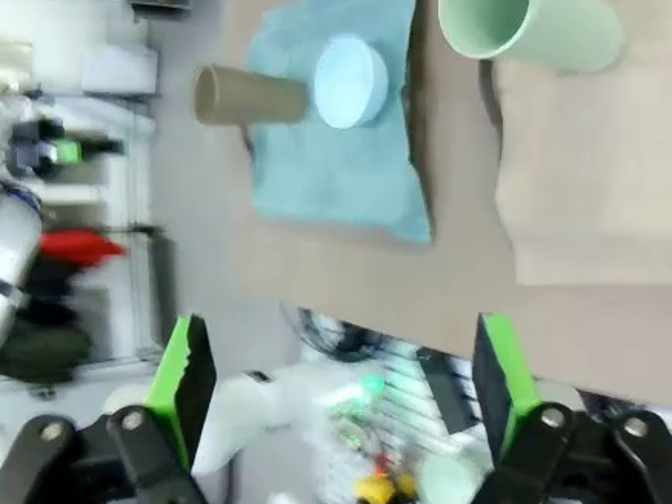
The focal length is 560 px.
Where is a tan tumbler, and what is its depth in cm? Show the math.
Location: (229, 96)
Edges: (251, 72), (251, 122)
Size in pixels = 122 - 72 = 50 px
True size ≈ 7.3 cm
Depth = focal length · true size / size in pixels = 560 · 7.3 / 50 = 81.8 cm
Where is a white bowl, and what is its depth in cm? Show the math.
Location: (349, 76)
Edges: (336, 126), (364, 41)
Size in pixels = √((364 - 336)² + (126 - 41)²) = 89 px
True size ≈ 11.1 cm
Depth = focal length · true size / size in pixels = 560 · 11.1 / 89 = 69.8 cm
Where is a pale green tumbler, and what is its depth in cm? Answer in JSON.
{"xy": [506, 3], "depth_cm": 42.0}
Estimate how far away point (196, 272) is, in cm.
351.4
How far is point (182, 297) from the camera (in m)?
3.740
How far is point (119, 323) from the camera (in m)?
4.102
